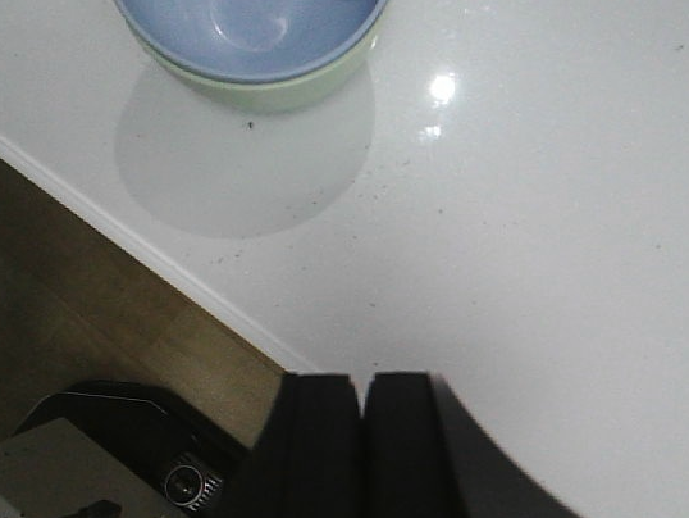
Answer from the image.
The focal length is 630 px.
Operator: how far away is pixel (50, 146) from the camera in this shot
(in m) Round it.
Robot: 0.35
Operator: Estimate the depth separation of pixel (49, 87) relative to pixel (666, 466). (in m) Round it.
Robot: 0.07
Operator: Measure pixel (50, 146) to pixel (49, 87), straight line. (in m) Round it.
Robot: 0.04
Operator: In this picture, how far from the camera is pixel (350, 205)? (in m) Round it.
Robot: 0.33
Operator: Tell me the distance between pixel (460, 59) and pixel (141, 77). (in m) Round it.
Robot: 0.18
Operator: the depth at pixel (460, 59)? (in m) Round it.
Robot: 0.36
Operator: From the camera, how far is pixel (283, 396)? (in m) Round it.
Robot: 0.10
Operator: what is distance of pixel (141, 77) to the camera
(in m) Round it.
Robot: 0.36
